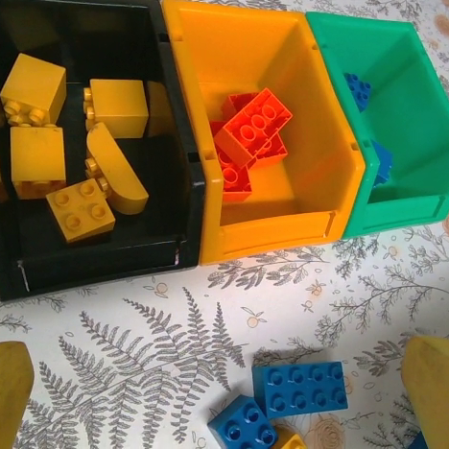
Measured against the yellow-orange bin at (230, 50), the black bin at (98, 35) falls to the left in the image.
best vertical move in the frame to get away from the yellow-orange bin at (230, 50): down
